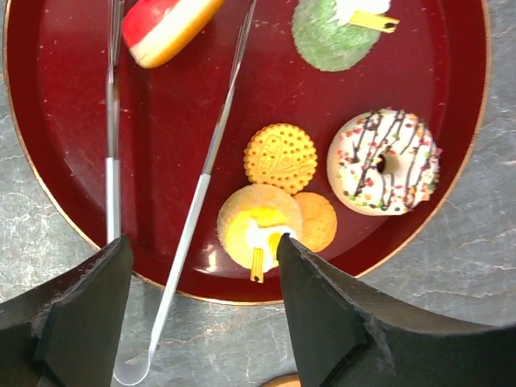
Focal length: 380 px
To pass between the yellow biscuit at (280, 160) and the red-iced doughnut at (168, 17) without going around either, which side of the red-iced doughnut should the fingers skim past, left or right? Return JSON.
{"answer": "right"}

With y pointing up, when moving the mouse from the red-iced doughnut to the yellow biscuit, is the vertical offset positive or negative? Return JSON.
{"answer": "negative"}

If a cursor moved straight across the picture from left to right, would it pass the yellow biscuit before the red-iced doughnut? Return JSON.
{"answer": "no"}

